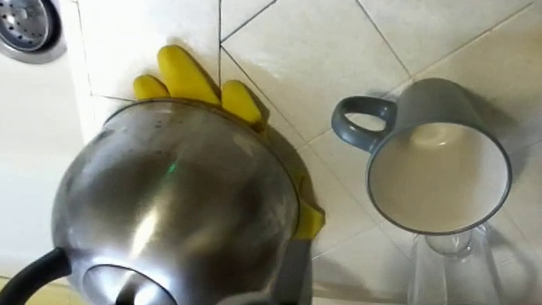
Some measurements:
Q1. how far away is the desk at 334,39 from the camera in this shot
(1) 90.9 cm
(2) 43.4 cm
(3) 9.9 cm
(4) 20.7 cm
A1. 2

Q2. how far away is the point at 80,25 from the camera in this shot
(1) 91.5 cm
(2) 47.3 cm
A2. 2

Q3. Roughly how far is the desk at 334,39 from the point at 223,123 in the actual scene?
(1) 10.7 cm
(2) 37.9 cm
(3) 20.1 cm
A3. 1

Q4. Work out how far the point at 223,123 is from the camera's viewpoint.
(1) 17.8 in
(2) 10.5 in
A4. 1

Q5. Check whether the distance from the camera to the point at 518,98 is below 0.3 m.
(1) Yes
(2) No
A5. 2

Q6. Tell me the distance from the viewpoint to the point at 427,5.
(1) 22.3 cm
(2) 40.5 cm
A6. 2

